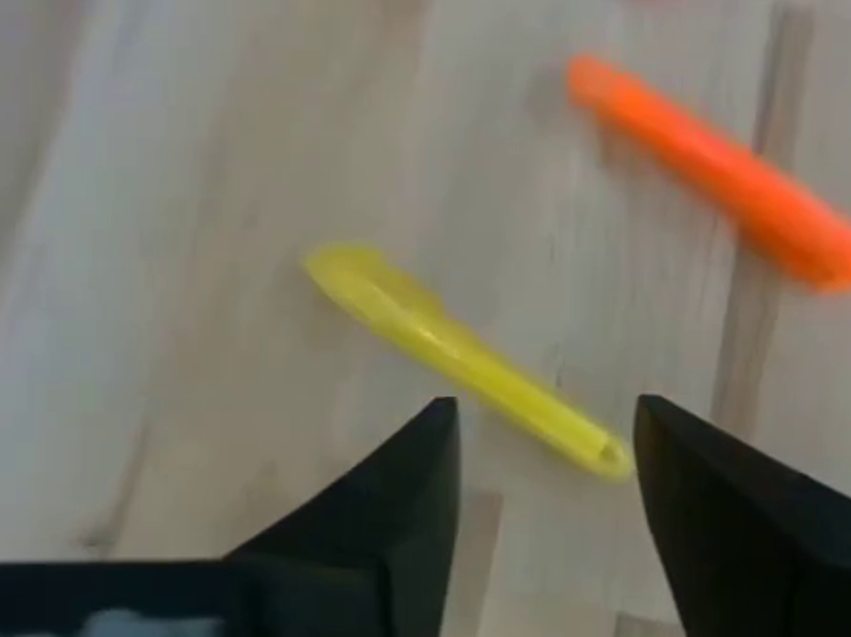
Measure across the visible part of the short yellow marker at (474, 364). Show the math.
Real size ≈ 8.9 cm
Endpoints: (318, 250), (626, 475)
Size in the image = √((626 - 318)² + (475 - 250)²) = 381 px
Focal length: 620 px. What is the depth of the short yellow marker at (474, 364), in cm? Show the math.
Depth = focal length × real size / size in the image = 620 × 8.9 / 381 = 14.5 cm
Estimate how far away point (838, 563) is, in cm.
5.6
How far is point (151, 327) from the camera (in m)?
0.150
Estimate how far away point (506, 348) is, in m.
0.146
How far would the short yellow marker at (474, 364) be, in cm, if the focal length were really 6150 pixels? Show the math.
Depth = focal length × real size / size in the image = 6150 × 8.9 / 381 = 143.7 cm
